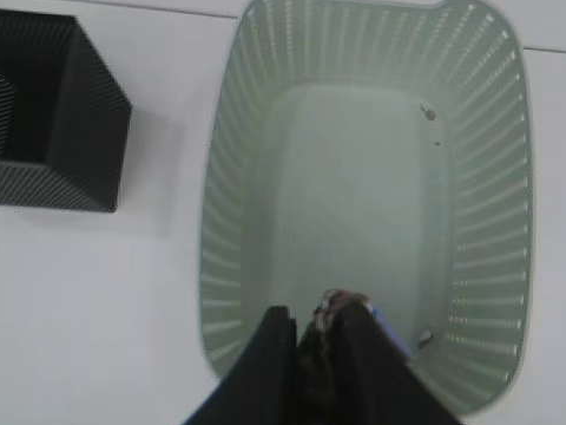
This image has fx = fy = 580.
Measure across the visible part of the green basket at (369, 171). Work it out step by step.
Physical size ≈ 15.8 cm
Opposite edges: (206, 172), (530, 199)
Size in pixels = √((530 − 206)² + (199 − 172)²) = 325 px
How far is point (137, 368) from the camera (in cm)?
33.5
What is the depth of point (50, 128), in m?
0.36
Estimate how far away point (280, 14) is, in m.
0.32
